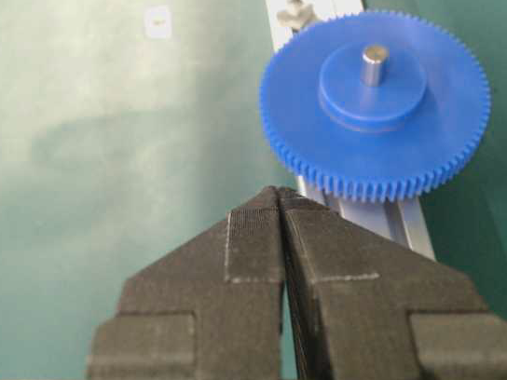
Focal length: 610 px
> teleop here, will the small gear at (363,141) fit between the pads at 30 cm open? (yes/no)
Yes.
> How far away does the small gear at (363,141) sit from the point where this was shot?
Roughly 31.7 cm.
